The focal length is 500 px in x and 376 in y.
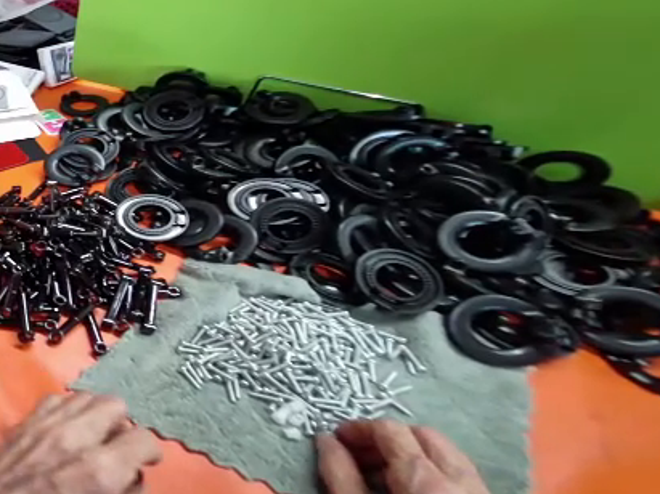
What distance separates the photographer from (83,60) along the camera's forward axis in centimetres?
53.5

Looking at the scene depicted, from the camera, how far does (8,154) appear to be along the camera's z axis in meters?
0.438

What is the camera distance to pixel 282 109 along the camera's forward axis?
54.7cm

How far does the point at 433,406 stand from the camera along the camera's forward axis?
439mm

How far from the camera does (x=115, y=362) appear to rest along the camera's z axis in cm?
34.7

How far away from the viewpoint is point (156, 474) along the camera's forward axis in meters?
0.316

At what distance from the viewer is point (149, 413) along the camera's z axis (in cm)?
33.7
